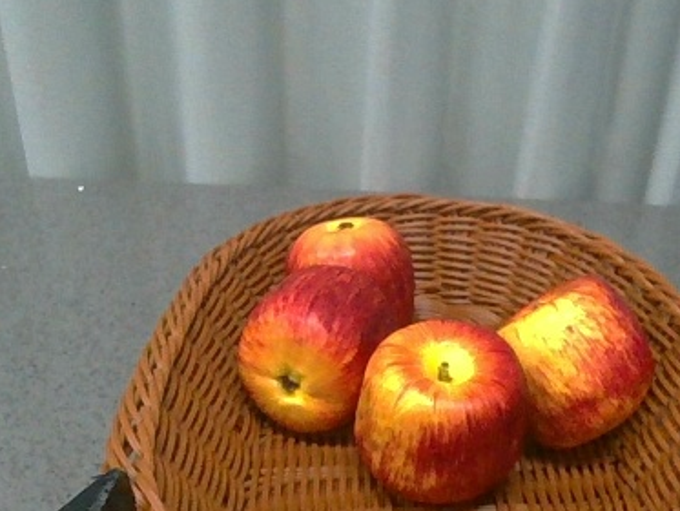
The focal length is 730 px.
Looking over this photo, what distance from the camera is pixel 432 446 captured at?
0.259m

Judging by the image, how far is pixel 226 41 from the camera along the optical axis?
638 millimetres

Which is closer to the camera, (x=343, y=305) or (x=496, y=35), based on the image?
(x=343, y=305)

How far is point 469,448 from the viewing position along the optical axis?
0.851ft

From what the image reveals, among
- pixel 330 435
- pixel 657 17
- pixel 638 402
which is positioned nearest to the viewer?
pixel 638 402

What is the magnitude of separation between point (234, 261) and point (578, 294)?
0.568 ft

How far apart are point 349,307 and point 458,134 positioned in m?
0.407

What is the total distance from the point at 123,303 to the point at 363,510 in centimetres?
24.3

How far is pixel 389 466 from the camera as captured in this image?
27.0 centimetres

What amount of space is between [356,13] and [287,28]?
0.063 meters

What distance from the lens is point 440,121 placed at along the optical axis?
665 millimetres

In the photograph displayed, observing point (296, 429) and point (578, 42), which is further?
point (578, 42)

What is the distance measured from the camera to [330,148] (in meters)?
0.681

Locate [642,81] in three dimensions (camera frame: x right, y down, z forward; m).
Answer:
(0.262, -0.150, 0.637)

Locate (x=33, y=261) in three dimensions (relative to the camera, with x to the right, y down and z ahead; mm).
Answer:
(-216, 5, 520)

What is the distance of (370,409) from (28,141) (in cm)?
52.1

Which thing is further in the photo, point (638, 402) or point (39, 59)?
point (39, 59)

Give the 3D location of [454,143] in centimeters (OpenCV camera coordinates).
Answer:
(10.6, -10.2, 68.1)

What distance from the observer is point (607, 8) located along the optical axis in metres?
0.613

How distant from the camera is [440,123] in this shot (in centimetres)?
66.6

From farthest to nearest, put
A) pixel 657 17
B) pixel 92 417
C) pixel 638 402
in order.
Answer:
pixel 657 17 > pixel 92 417 > pixel 638 402

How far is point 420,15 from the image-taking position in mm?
621

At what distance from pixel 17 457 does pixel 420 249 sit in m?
0.250
